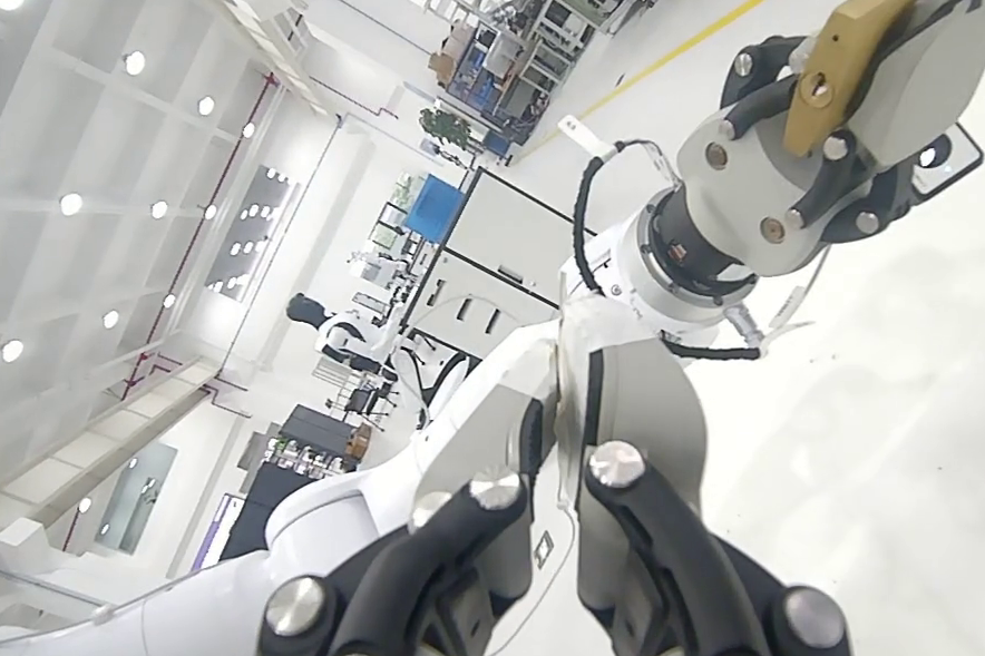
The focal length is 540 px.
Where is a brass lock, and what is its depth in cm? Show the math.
Location: (837, 60)
Endpoints: (815, 40), (867, 70)
Apparent span = sqrt((867 - 815)^2 + (70 - 40)^2) = 60 px
Physical span: about 1.7 cm
Distance from the camera = focal length * physical span / apparent span = 540 * 1.7 / 60 = 15.3 cm
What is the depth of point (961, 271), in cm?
38.9
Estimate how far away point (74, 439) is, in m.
5.242
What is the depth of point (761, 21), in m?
2.520
